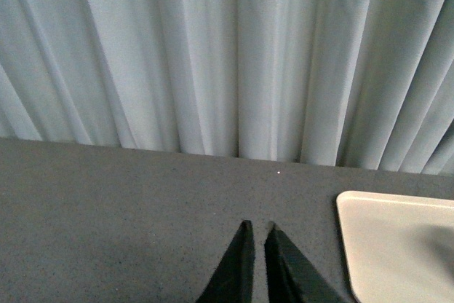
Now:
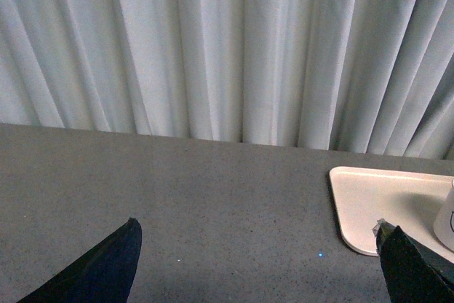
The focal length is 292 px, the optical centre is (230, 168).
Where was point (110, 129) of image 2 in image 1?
[91, 142]
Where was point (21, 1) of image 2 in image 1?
out of view
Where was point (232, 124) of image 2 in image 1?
[226, 136]
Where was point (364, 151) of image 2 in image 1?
[375, 168]
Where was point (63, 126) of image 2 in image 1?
[41, 139]
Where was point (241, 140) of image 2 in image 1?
[237, 155]
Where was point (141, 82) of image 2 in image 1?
[120, 92]
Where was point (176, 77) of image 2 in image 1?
[161, 85]
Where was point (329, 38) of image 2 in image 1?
[338, 41]
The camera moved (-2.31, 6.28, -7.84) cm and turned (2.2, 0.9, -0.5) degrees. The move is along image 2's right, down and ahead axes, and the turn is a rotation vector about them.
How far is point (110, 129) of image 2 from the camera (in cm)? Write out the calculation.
Same point in image 1: (91, 142)
Lens distortion: small
Without the rotation = (91, 142) rotated by (-2.2, -0.9, 0.5) degrees = (86, 152)
Shift in x = 86 − 110 = -24 px
Pixels from centre = 86 − 230 = -144 px
Depth = (focal length × move right − pixels from centre × move ahead) / shift = (292 × (-2.31) − (-144) × (-7.84)) / (-24) = (-674.52 − 1128.96) / (-24) = -1803.48 / (-24) = 75.1 cm
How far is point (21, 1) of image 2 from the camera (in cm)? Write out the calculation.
Same point in image 1: out of view, so can't triangulate
Depth by eye ≈ 59.0 cm
